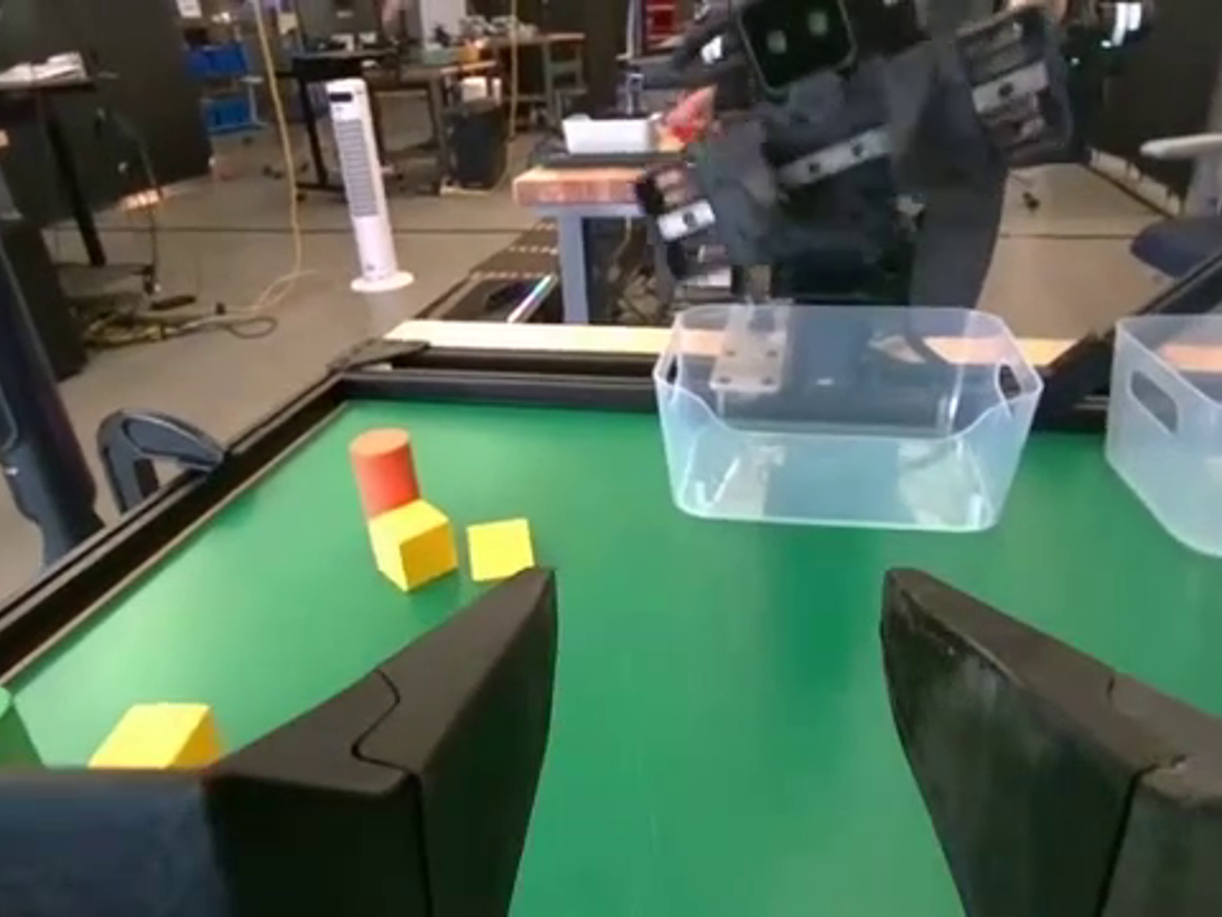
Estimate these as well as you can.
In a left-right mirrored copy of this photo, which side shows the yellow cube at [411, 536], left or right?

Right.

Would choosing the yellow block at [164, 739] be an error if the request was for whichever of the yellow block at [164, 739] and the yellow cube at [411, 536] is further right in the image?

Yes.

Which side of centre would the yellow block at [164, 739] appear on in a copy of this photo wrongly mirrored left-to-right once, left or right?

Right.

